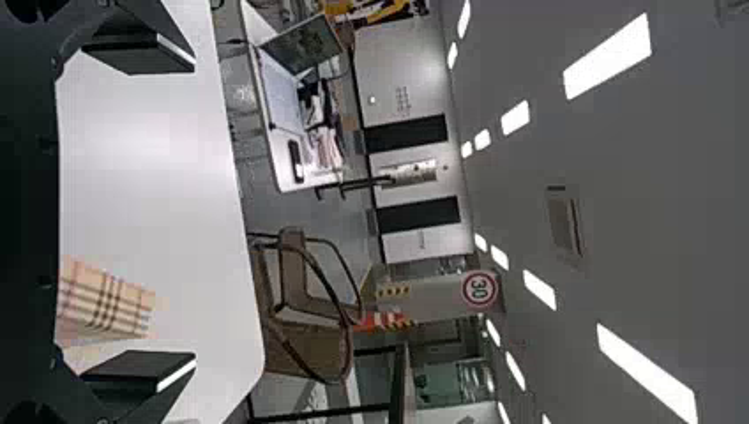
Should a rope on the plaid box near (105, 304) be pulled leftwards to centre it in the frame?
no
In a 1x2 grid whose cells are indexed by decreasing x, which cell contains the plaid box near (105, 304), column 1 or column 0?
column 1
